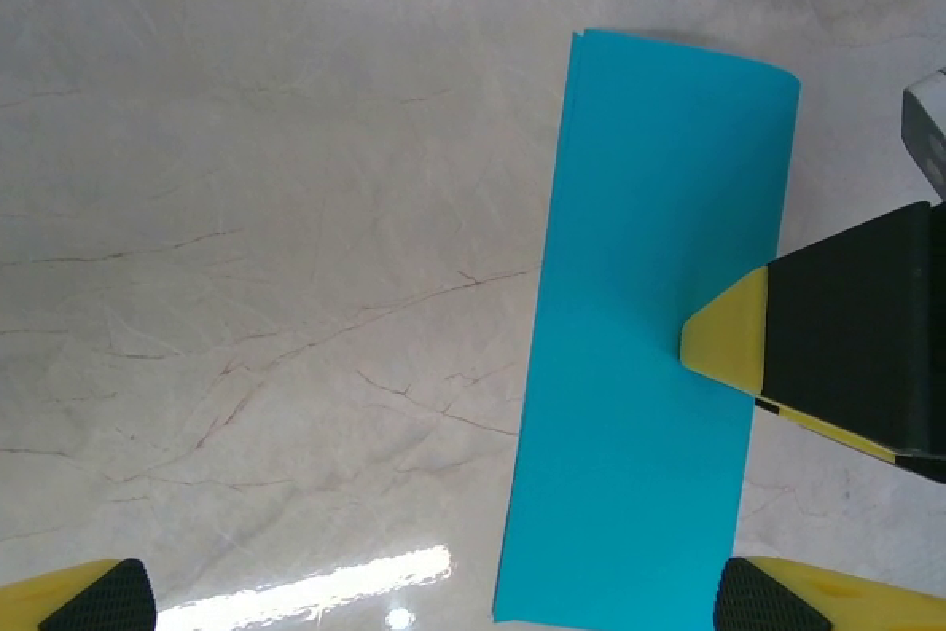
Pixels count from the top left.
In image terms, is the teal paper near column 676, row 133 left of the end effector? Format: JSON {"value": false}
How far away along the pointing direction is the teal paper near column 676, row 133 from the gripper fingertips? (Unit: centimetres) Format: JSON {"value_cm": 15.9}
